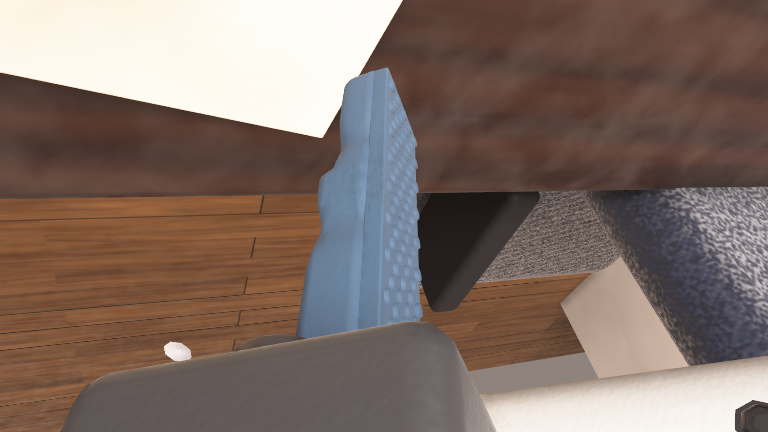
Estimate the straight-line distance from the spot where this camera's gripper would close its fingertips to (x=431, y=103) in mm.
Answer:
180

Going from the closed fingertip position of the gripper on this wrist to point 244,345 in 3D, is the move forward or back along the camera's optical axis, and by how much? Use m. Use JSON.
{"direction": "back", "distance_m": 0.089}

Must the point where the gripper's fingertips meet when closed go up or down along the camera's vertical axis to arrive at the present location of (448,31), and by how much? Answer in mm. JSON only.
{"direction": "up", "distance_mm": 64}

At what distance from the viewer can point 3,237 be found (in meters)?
1.355

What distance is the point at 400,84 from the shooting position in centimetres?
29.1

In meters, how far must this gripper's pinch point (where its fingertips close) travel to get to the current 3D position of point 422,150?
0.206

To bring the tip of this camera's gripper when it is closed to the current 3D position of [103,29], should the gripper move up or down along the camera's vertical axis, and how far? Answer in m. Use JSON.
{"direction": "up", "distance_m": 0.048}

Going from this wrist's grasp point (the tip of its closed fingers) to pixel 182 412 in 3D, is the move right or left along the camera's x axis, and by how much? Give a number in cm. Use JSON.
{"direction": "left", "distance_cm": 1.9}

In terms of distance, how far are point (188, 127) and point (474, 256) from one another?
0.391 m

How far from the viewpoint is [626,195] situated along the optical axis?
0.481m

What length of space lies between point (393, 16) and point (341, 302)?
0.673ft

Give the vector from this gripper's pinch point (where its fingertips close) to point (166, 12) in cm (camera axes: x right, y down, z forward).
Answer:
(-9.4, -5.5, 8.9)

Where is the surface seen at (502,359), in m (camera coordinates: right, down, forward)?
(0.697, 0.844, 3.218)

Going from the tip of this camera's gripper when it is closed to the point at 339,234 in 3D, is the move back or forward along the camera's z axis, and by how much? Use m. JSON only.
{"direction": "back", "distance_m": 0.041}

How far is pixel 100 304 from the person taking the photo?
1.690m

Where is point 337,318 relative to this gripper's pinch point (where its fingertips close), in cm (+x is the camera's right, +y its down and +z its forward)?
(-1.2, 4.3, -5.4)

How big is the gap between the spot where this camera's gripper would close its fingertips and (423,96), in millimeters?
174

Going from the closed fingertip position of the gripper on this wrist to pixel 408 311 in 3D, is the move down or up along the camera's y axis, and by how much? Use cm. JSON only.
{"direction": "down", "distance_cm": 4.4}

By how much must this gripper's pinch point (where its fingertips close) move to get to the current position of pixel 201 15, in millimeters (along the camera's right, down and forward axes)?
(-81, -56, 94)

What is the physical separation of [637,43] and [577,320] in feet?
8.300
